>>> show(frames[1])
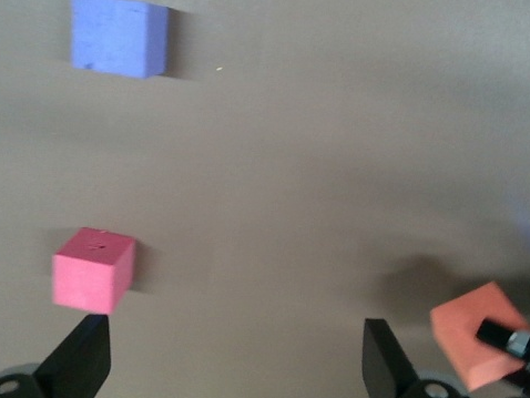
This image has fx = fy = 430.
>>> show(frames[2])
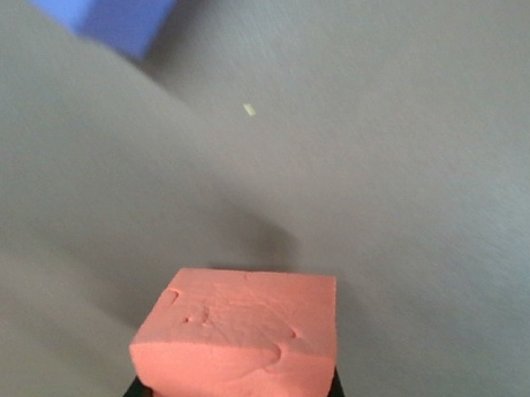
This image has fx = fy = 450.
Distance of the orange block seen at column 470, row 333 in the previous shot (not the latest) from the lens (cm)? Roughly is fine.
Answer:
39 centimeters from the camera.
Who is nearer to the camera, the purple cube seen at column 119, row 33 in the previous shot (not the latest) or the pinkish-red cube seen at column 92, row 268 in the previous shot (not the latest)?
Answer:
Going with the purple cube.
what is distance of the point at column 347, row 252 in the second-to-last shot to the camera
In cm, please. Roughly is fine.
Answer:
The point at column 347, row 252 in the second-to-last shot sits about 46 centimeters away.
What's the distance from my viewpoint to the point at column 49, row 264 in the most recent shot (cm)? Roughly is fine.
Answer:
Somewhere near 22 centimeters.
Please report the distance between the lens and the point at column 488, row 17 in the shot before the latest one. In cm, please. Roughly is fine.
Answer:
It's about 36 centimeters away.
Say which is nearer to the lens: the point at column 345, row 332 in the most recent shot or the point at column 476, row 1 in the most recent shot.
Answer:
The point at column 476, row 1 in the most recent shot sits closer.
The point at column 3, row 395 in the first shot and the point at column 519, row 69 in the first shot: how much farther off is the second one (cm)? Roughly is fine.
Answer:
28 centimeters farther.
